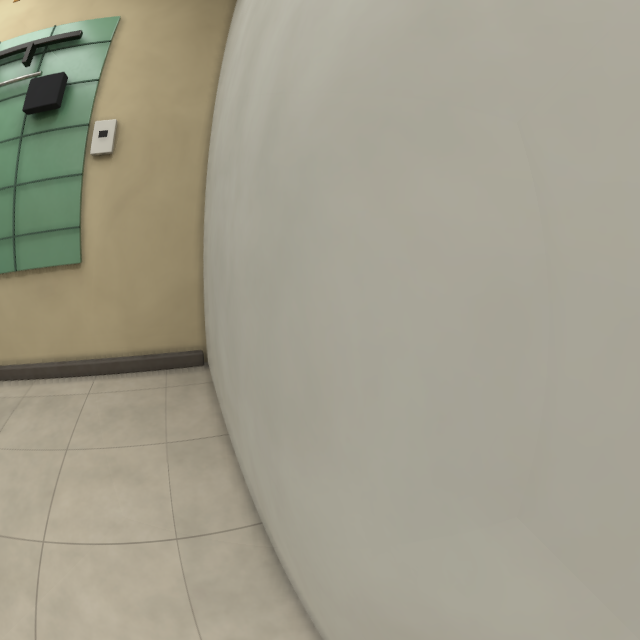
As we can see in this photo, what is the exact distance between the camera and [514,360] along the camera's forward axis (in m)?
0.078

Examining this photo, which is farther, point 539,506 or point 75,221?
point 75,221

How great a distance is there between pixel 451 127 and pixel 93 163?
1339mm

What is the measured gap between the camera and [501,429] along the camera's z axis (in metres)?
0.082

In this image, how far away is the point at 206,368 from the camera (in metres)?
1.238

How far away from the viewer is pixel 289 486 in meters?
0.306

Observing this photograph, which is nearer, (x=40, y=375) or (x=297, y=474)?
(x=297, y=474)

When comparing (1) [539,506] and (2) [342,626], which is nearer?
(1) [539,506]

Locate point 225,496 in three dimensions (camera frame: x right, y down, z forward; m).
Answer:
(-0.232, 0.433, 0.598)

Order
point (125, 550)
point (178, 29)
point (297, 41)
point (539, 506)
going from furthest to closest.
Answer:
1. point (178, 29)
2. point (125, 550)
3. point (297, 41)
4. point (539, 506)

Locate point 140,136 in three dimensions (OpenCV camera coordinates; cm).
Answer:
(-73.7, -75.4, 87.0)

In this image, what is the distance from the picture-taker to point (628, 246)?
1.64 inches

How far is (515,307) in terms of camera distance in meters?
0.077

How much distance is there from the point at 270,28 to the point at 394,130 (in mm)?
404

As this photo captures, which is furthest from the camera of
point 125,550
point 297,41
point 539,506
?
point 125,550

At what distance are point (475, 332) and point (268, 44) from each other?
46.9 centimetres

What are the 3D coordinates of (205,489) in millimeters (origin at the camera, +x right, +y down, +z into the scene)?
(-288, 426, 607)

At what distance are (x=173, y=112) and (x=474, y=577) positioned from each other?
1450mm

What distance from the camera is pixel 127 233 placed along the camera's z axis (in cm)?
97.8

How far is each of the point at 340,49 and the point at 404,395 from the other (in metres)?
0.225

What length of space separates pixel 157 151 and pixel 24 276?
2.630 ft

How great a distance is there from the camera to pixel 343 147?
0.155 meters

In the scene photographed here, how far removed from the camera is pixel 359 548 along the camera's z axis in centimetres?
16.9
